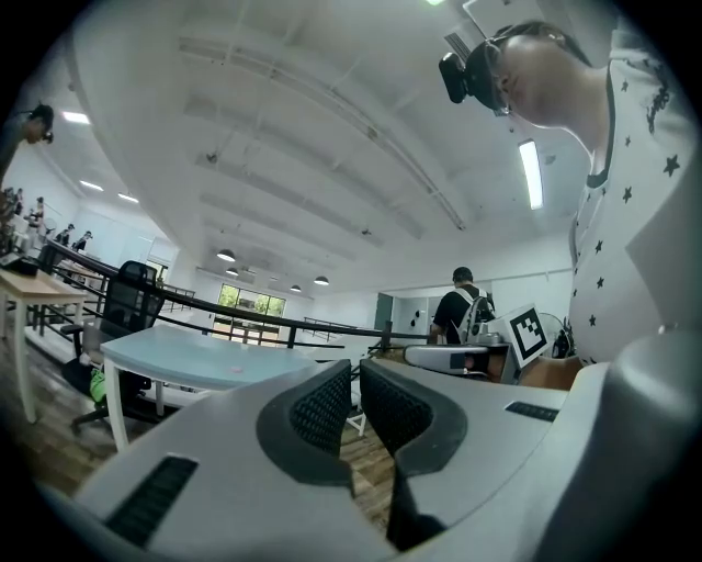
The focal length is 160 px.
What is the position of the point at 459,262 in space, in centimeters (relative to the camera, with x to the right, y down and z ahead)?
(262.0, -39.5, 366.9)

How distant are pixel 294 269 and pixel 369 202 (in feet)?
17.396

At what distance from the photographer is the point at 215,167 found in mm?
2599

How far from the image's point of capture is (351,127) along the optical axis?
66.65 inches

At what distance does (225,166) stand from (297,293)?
571.0cm

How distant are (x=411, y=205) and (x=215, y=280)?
8.151 m

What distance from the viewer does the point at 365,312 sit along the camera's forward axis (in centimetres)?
579.3

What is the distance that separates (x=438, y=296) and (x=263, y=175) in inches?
244.26

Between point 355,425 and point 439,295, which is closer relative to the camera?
point 355,425

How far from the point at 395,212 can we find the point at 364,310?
11.522 ft

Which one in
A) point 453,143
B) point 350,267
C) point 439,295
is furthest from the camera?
point 350,267

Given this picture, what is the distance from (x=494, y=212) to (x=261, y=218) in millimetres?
5985

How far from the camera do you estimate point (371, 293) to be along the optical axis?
5.858 meters

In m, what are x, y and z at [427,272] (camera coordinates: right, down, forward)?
(2.045, -0.168, 4.318)

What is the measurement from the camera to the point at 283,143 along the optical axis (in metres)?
2.152

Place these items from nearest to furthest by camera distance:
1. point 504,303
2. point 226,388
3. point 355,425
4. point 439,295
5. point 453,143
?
point 226,388 → point 355,425 → point 453,143 → point 504,303 → point 439,295

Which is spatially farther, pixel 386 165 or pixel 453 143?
pixel 386 165

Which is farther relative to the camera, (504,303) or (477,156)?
(504,303)

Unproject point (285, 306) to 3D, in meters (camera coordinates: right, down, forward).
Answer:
(-3.041, 1.271, 7.162)

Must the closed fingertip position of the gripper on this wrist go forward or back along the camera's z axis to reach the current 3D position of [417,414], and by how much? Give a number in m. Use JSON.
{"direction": "back", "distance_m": 0.050}

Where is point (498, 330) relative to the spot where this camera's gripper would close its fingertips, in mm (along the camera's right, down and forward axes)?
(186, 16, 63)

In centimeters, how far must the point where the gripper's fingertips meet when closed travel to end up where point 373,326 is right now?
555.5

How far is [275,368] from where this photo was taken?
0.823 m

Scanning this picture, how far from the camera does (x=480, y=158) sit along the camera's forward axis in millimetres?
1769

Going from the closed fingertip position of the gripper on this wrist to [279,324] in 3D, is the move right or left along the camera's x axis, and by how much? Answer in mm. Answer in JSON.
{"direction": "left", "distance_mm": 721}

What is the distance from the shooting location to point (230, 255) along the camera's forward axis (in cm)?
388.9

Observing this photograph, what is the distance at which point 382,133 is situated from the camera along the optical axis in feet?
5.583
